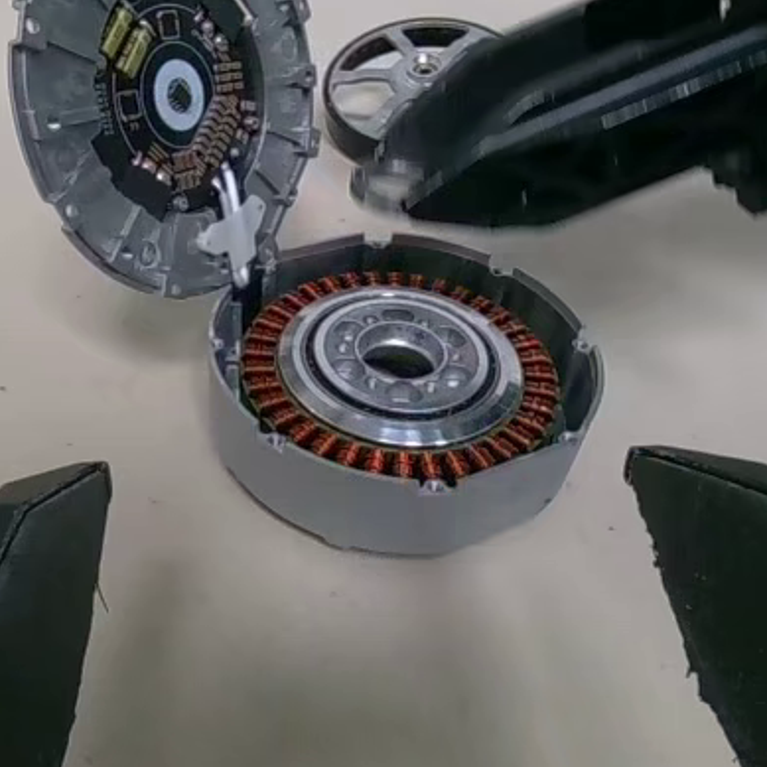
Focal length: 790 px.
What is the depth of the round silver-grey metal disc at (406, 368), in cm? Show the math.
True size ≈ 5.4 cm
Edge pixels: (278, 368), (521, 368)
Size in the image = 521 - 278 = 243 px
Depth = focal length · true size / size in the image = 790 · 5.4 / 243 = 17.6 cm
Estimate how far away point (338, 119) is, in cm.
29.8
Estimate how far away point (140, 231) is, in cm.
15.9
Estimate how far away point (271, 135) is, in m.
0.19
